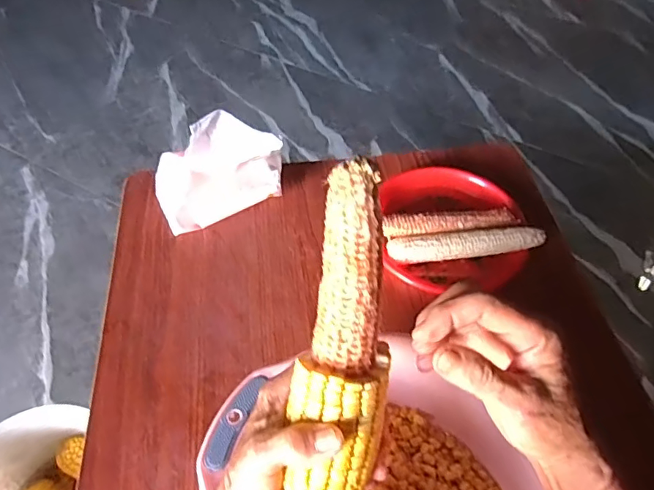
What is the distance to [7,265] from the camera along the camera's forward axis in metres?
1.128

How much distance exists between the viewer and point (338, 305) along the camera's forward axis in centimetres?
28.5

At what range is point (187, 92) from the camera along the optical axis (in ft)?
5.316

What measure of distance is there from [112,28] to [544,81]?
1.621m

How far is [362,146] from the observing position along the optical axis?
1524mm

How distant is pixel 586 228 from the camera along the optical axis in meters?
1.311

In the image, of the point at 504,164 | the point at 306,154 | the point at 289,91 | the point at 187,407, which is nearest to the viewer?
the point at 187,407

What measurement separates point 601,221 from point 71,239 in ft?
5.177

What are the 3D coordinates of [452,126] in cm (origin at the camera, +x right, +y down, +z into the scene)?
(39.2, -37.4, 158.3)

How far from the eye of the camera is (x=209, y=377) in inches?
20.94

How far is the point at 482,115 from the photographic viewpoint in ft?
5.573

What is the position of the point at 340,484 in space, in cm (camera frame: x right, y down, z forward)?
(0.7, 14.2, 29.4)

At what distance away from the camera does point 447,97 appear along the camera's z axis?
5.631 ft

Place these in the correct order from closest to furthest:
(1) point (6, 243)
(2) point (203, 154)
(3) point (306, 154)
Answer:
(2) point (203, 154) < (1) point (6, 243) < (3) point (306, 154)

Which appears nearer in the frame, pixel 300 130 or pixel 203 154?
pixel 203 154

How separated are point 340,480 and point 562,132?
1.649 m

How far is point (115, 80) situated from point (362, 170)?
164.5 centimetres

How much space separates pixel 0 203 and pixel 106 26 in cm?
96.3

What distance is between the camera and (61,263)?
3.781 ft

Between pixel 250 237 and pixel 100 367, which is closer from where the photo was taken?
pixel 100 367

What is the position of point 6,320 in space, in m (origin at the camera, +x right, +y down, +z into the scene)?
(-0.699, 0.165, 1.035)

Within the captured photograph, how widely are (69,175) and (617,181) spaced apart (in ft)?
5.317
